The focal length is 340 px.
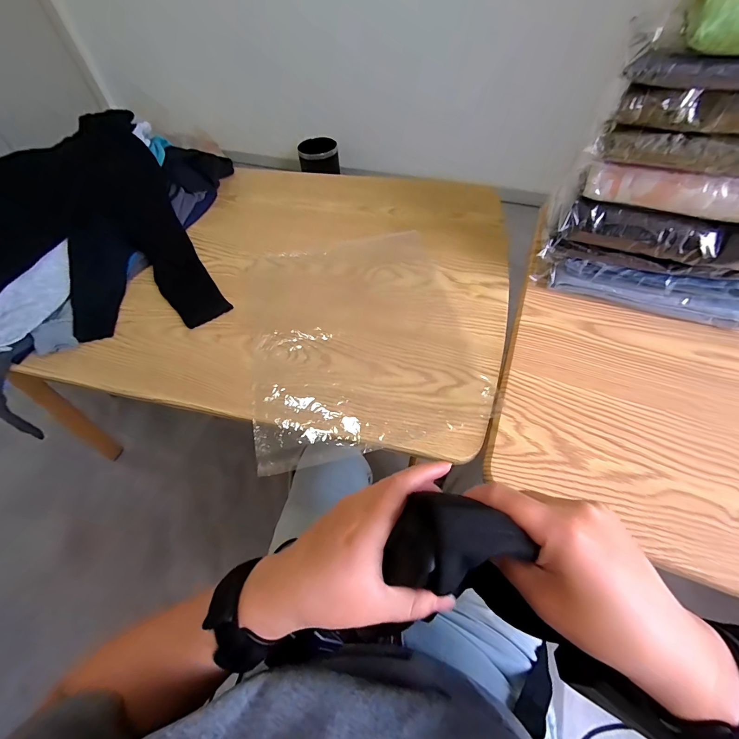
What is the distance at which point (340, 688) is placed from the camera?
0.228 m

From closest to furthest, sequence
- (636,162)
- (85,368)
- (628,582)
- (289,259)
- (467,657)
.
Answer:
(628,582) < (636,162) < (467,657) < (85,368) < (289,259)

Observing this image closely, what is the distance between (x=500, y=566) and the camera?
0.219 meters

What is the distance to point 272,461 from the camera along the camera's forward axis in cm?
40.1

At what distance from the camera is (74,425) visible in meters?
1.356

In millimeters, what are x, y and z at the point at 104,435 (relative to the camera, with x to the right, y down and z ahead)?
(-1094, 273, 1414)

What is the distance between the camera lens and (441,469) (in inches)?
9.43

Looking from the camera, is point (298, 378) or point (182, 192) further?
point (182, 192)

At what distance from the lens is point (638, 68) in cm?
28.9

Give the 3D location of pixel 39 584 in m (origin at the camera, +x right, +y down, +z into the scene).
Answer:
(-1.012, 0.660, 1.051)

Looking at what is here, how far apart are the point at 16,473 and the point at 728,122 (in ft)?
6.708

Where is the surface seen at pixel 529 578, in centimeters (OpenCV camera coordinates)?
(9.4, 12.3, 20.1)

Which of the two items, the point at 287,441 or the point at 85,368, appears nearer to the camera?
the point at 287,441

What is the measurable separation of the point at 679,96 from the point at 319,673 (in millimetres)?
549

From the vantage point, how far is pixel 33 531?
1077mm

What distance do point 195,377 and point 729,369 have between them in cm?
67.6

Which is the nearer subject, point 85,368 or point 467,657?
point 467,657

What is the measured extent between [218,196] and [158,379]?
1.511 feet

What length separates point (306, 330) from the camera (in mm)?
497

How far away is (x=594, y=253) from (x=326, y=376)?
38.5cm

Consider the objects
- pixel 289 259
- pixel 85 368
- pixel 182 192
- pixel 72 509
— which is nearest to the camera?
pixel 85 368

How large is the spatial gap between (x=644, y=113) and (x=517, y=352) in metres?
0.261

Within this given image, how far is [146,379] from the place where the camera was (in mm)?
466
